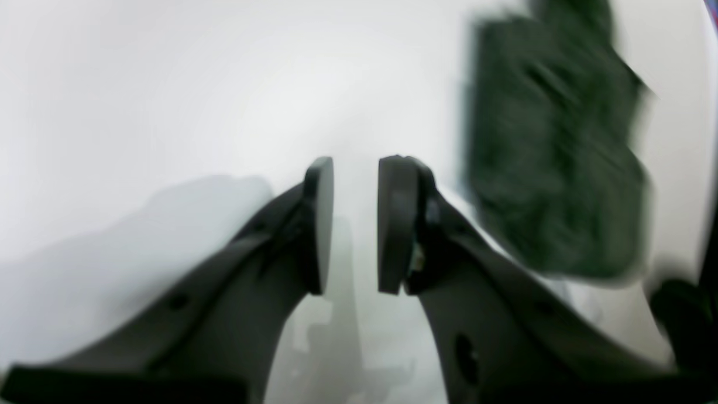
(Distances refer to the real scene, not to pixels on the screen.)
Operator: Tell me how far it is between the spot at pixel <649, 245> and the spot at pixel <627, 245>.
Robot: Best guess: 7 cm.
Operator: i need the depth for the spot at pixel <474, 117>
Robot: Estimated at 22 cm.
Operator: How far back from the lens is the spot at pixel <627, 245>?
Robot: Roughly 36 cm from the viewpoint.
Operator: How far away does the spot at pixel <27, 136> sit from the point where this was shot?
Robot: 11 cm or so.
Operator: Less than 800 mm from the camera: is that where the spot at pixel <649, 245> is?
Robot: Yes
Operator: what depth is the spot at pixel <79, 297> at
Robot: I'd estimate 13 cm.
